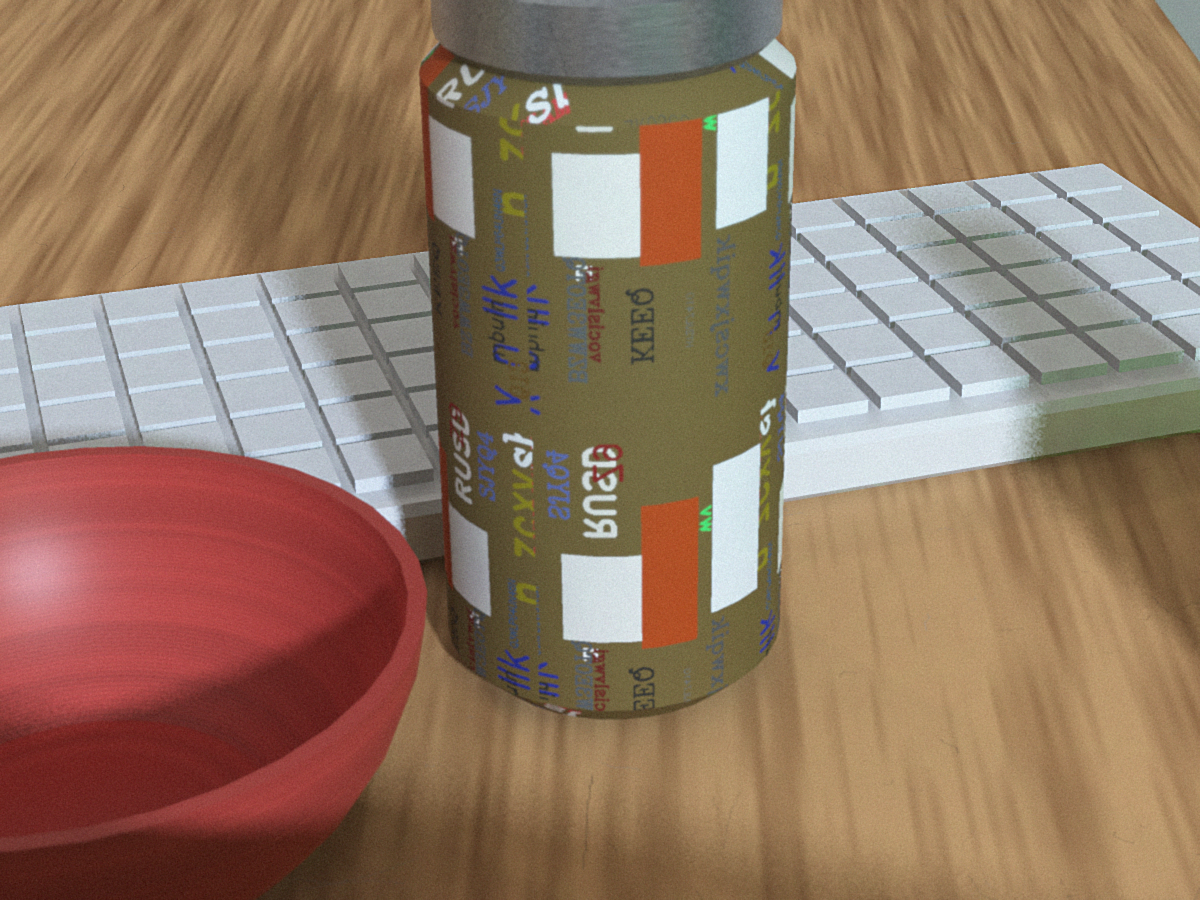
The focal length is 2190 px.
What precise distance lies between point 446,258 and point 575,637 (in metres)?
0.069

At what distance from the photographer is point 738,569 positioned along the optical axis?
0.381 metres

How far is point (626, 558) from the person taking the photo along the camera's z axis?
1.212ft

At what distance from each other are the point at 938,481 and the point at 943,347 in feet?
0.118

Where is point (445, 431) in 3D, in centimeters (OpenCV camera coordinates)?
(-2.7, -0.3, 38.1)

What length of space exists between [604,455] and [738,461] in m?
0.025

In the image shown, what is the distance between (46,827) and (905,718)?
0.490ft

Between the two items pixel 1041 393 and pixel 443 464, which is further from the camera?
pixel 1041 393

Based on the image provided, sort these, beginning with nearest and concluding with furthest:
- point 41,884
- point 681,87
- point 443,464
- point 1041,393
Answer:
point 41,884 → point 681,87 → point 443,464 → point 1041,393

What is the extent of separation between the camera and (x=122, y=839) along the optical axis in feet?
0.959

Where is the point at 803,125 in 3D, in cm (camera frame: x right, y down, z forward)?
(6.2, -9.9, 67.2)

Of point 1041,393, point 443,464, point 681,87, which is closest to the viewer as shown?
point 681,87

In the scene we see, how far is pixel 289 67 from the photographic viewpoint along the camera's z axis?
729 mm

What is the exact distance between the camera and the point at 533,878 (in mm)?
353

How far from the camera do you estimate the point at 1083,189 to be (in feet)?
1.883

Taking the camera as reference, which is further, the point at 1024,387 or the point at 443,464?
the point at 1024,387

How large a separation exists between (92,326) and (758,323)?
8.02 inches

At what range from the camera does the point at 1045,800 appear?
1.212 ft

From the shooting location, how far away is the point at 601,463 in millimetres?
361

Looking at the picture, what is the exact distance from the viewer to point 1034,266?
0.529m

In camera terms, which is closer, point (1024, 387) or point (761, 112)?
point (761, 112)

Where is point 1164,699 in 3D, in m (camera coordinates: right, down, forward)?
(0.102, 0.045, 0.395)

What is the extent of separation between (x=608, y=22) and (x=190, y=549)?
0.126 m
